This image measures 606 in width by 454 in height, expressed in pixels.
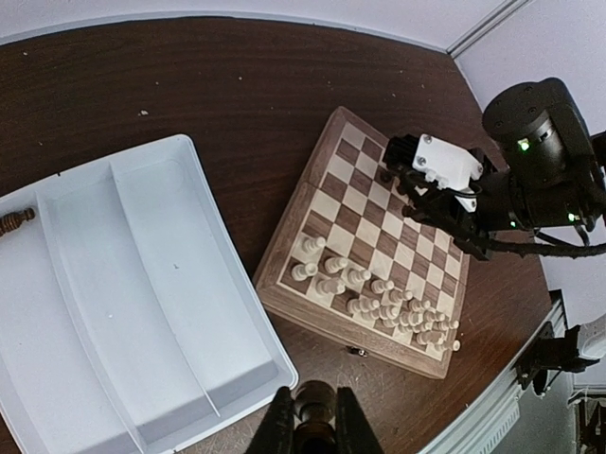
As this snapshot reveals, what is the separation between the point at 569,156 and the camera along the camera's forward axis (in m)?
0.171

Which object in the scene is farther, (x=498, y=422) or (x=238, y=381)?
(x=498, y=422)

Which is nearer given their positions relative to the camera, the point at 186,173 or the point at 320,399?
the point at 320,399

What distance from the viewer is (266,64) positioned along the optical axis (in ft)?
1.354

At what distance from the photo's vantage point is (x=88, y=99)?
0.287 metres

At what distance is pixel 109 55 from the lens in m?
0.309

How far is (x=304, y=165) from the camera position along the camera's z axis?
1.290 feet

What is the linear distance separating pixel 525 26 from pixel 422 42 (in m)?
0.279

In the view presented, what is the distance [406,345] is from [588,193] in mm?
268

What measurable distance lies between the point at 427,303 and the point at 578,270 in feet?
1.932

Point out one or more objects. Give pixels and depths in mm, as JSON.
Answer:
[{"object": "tray", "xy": [123, 283], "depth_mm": 265}, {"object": "table", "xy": [237, 95], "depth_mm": 377}]

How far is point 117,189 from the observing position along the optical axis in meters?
0.281

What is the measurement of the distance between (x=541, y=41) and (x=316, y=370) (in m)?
0.852

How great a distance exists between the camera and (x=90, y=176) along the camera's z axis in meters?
0.255

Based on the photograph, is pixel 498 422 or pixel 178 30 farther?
pixel 498 422

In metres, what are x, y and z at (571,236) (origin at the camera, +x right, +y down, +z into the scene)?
(0.631, 0.002, 0.599)

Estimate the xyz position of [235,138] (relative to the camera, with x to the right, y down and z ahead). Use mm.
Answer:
(-91, -116, 360)

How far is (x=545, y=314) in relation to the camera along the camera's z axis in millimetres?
600
